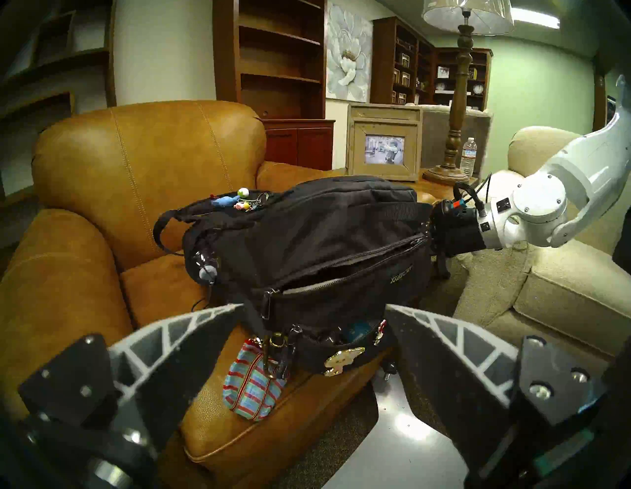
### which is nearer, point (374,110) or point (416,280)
In the comparison between point (374,110) and point (416,280), the closer to the camera is point (416,280).

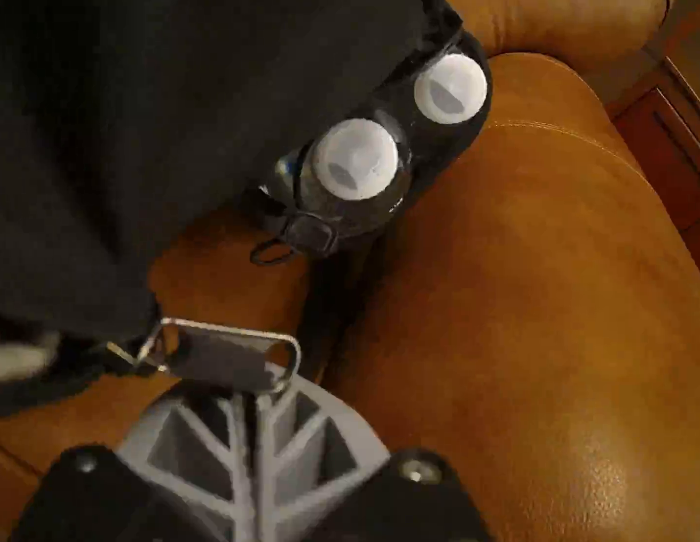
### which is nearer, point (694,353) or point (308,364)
In the comparison between point (694,353) and point (308,364), the closer to the camera is point (694,353).

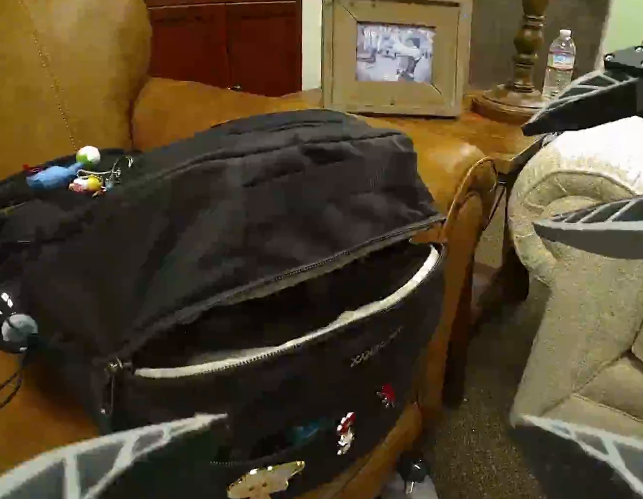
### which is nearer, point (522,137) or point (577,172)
In the comparison between point (522,137) and point (577,172), the closer to the camera is point (577,172).

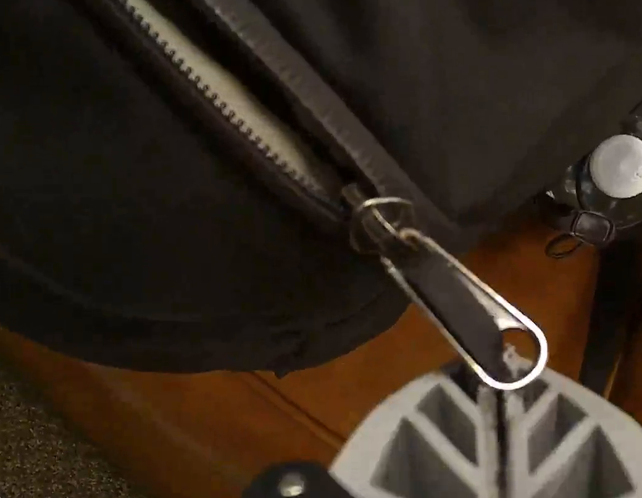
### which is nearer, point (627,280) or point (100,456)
In the comparison between point (627,280) and point (100,456), the closer to the camera is point (627,280).

